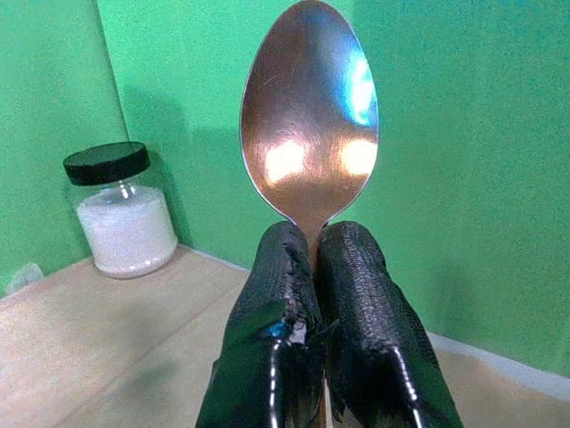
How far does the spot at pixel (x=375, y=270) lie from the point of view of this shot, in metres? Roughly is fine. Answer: Estimated at 0.07m.
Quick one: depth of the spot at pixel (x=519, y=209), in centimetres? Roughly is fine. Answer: Estimated at 23cm.
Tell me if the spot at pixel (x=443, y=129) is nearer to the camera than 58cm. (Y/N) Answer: Y
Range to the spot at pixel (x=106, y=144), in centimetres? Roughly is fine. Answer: 47cm.
